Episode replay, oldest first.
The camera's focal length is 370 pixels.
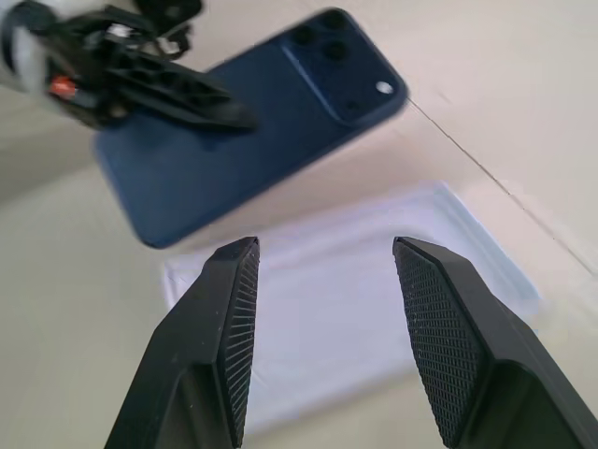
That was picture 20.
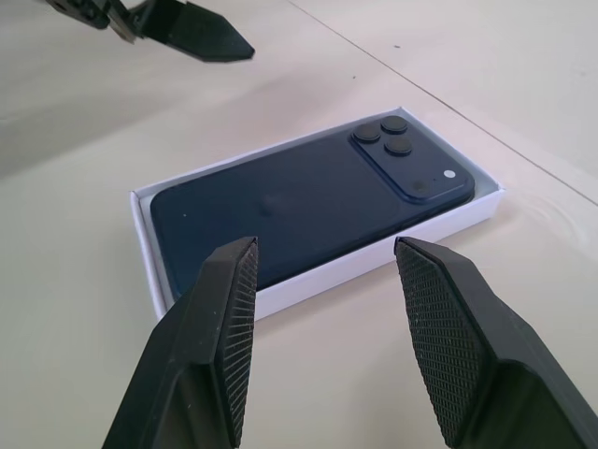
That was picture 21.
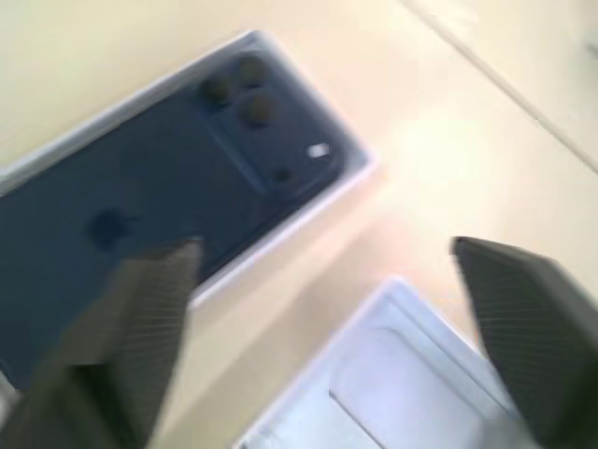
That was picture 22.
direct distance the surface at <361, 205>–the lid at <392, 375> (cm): 8.2
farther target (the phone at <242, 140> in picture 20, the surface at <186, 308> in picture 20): phone at <242, 140> in picture 20
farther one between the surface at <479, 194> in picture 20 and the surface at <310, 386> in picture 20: surface at <479, 194> in picture 20
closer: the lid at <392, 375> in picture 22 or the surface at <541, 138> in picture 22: lid at <392, 375> in picture 22
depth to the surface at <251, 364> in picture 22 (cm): 16.3
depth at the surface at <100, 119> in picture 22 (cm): 18.4
